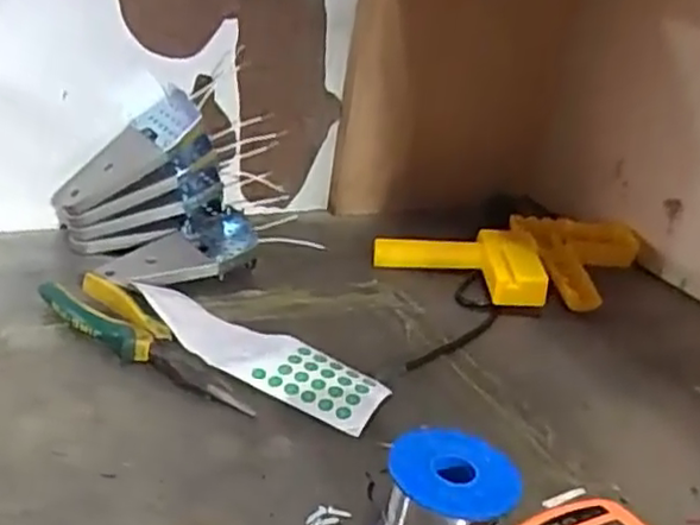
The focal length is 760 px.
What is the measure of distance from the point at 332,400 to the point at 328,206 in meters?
0.346

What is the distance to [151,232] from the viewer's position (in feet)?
2.129

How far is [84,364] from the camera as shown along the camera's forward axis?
49.5 centimetres

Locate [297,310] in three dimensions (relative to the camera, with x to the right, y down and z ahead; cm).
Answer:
(-4.3, 3.9, 61.3)

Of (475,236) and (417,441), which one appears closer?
(417,441)

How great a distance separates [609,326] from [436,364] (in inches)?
6.89

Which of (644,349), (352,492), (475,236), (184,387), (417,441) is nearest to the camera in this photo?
(417,441)

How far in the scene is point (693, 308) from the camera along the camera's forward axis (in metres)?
0.703

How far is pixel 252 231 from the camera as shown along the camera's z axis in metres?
0.668

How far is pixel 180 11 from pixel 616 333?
47.2 centimetres

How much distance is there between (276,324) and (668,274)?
15.43 inches

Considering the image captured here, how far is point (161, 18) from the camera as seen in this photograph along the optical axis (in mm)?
708

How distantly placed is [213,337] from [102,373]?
0.279 feet

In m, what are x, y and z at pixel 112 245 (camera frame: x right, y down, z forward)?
(-0.206, -0.015, 0.647)

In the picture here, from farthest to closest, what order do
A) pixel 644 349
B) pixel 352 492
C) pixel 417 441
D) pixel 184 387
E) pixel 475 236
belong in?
1. pixel 475 236
2. pixel 644 349
3. pixel 184 387
4. pixel 352 492
5. pixel 417 441

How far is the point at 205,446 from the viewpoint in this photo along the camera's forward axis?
17.47 inches

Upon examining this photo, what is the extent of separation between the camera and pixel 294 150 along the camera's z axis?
79.4 centimetres

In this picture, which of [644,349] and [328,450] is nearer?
[328,450]

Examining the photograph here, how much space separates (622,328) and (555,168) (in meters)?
0.439

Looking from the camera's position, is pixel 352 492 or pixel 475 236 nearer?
pixel 352 492

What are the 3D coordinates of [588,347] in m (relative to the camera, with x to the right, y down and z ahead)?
(0.184, 0.068, 0.615)

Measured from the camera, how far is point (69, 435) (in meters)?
0.424

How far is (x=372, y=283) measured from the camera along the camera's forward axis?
0.675 meters
